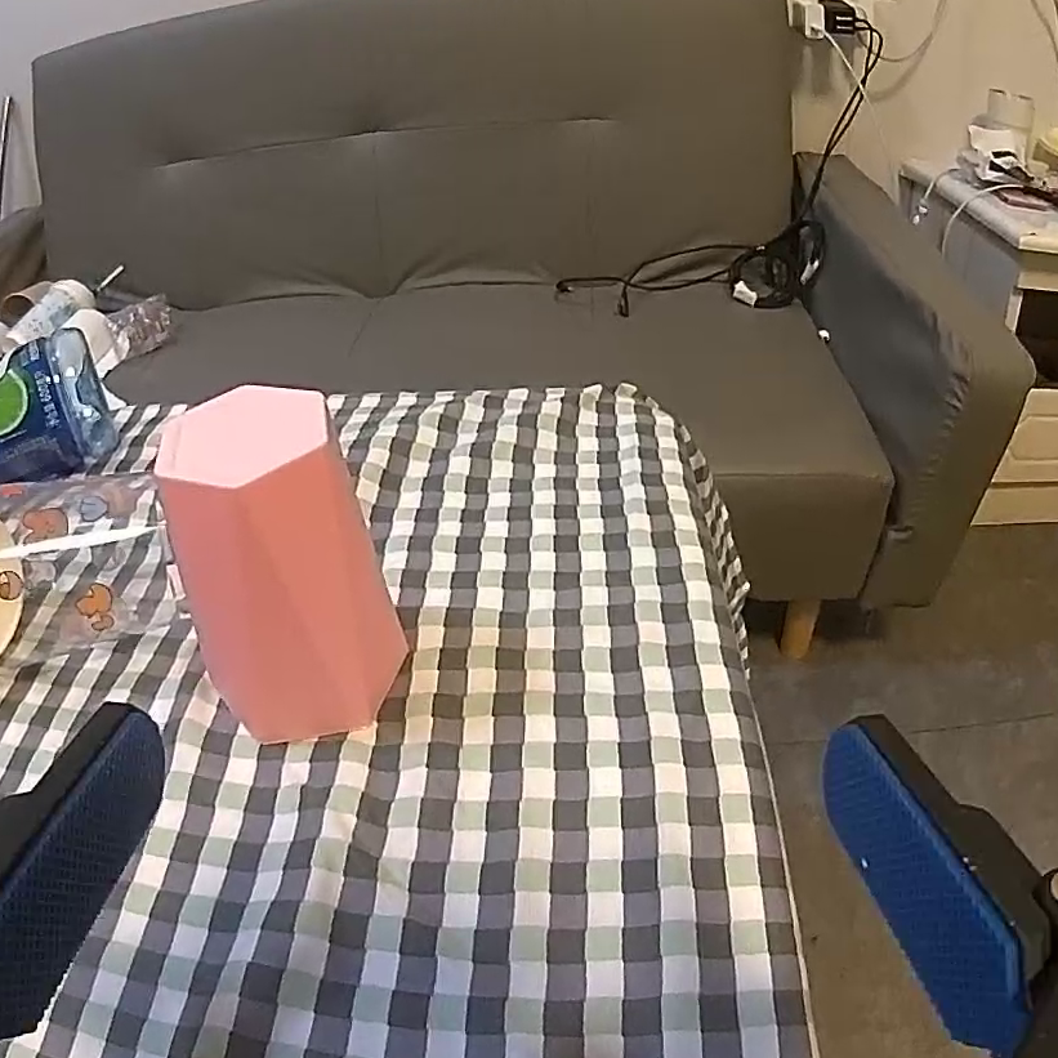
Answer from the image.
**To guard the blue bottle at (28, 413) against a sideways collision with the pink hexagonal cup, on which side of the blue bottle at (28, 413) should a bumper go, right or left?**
right

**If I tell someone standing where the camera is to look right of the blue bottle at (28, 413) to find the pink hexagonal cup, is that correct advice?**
yes

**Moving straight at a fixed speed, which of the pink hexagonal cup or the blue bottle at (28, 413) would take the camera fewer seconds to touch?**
the pink hexagonal cup

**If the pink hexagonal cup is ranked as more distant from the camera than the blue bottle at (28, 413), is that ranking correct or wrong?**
wrong

